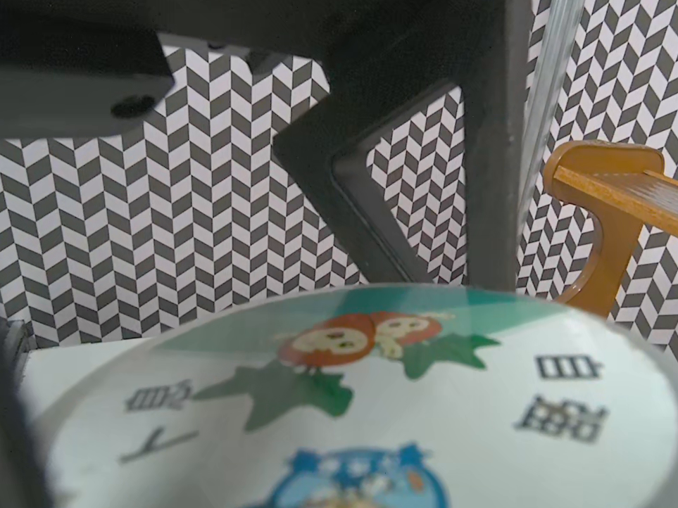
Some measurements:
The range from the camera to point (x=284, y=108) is 60 cm.
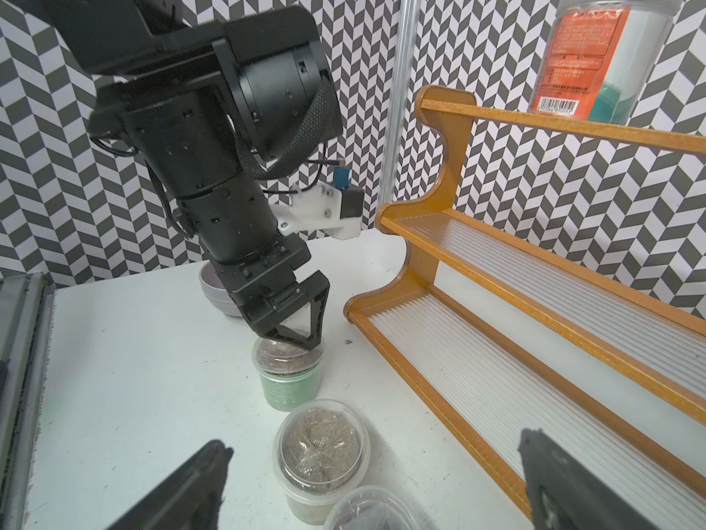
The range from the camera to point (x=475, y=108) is 31 cm.
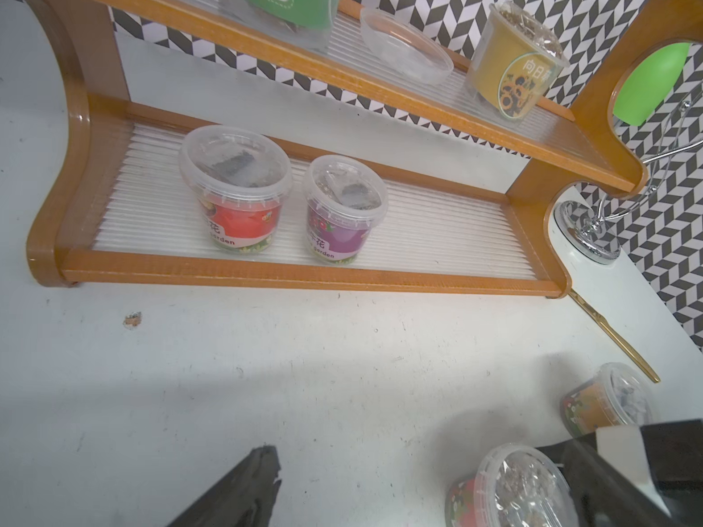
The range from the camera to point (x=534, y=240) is 41 cm.
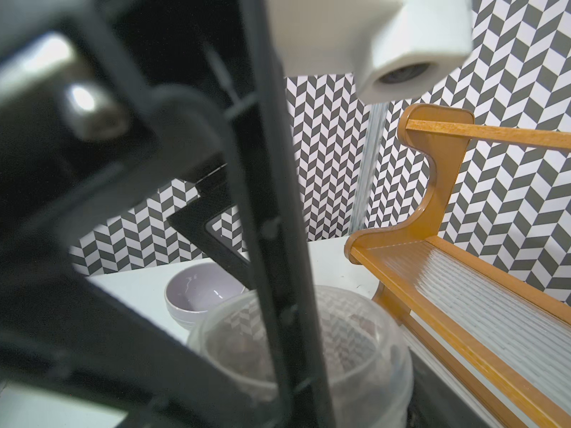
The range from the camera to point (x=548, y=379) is 15 cm.
